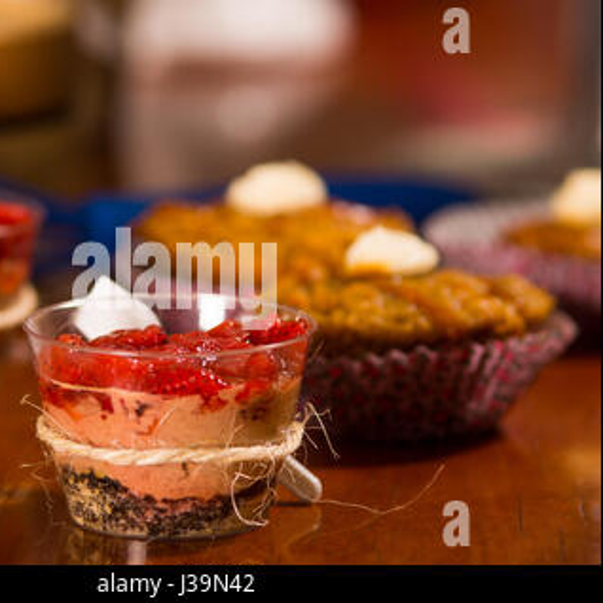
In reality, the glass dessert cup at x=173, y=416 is three inches wide.
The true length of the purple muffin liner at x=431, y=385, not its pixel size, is three inches.
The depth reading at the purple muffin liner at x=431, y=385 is twenty-three inches.
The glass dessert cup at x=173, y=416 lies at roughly twenty inches from the camera.
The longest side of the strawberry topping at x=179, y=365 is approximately three inches.
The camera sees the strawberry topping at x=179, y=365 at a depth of twenty inches.
